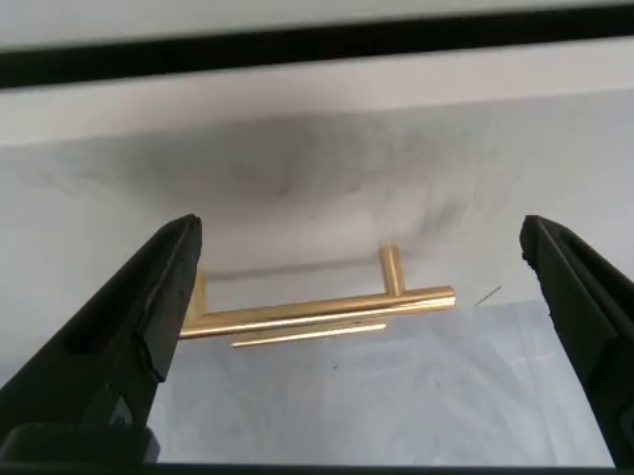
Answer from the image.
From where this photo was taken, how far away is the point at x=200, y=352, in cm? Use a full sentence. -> The distance from the camera to the point at x=200, y=352 is 64.0 centimeters.
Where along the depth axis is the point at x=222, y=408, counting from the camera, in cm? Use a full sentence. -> The camera is separated from the point at x=222, y=408 by 61.1 centimeters.
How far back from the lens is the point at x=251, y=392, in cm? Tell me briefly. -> The depth at the point at x=251, y=392 is 61.9 centimeters.
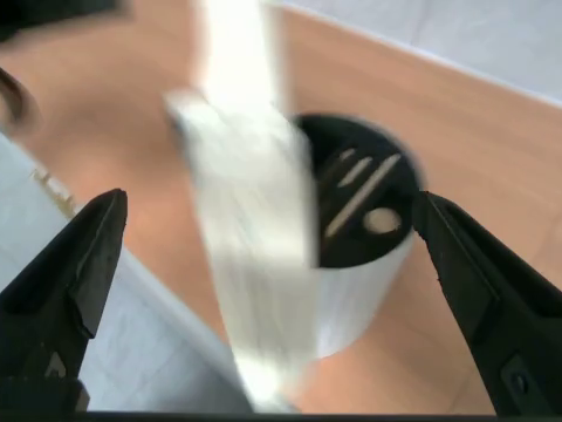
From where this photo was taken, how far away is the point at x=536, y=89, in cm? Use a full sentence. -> The distance from the camera to the point at x=536, y=89 is 60.8 centimeters.
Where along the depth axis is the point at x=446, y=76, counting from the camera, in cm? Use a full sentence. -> The camera is separated from the point at x=446, y=76 by 66.6 centimeters.
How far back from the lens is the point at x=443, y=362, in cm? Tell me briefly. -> The depth at the point at x=443, y=362 is 38.8 centimeters.
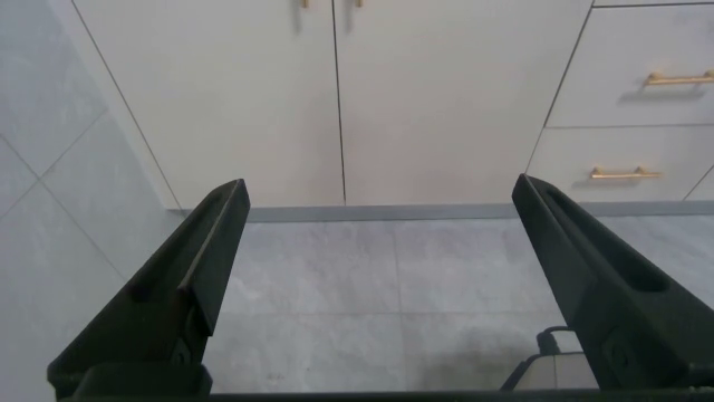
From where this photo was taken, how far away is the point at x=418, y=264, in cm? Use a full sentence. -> The distance from the camera to the point at x=418, y=264 is 89.1 centimeters.
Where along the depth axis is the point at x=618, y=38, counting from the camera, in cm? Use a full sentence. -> The camera is separated from the point at x=618, y=38 by 60.1 centimeters.
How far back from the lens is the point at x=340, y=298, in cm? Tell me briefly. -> The depth at the point at x=340, y=298 is 83.0 centimeters.
